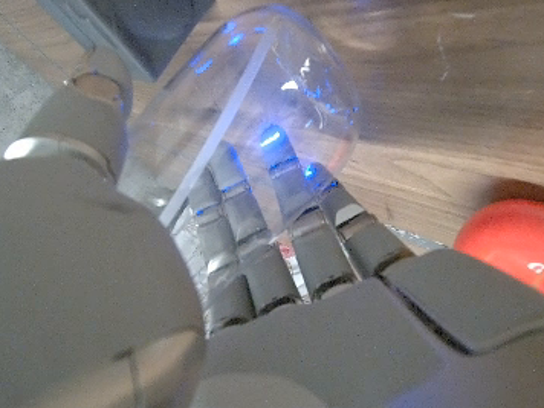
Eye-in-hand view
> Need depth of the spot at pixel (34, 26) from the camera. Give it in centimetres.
About 44.3 centimetres.
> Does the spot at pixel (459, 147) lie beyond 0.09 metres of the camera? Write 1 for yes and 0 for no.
1
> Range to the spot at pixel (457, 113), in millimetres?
The spot at pixel (457, 113) sits about 152 millimetres away.
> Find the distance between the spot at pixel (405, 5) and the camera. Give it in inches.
It's 5.0 inches away.
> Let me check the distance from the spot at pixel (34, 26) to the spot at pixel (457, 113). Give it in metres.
I'd say 0.508 metres.
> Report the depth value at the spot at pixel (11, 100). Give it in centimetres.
That's 70.2 centimetres.
